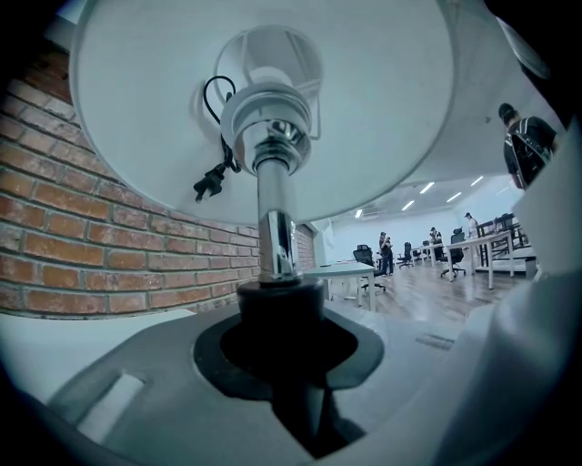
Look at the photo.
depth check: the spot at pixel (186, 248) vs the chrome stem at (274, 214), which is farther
the spot at pixel (186, 248)
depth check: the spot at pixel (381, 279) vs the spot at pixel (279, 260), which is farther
the spot at pixel (381, 279)
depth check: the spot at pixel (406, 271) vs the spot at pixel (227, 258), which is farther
the spot at pixel (406, 271)
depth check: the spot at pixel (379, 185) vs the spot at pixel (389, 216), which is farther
the spot at pixel (389, 216)
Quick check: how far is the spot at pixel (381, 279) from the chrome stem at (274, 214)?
4.917m
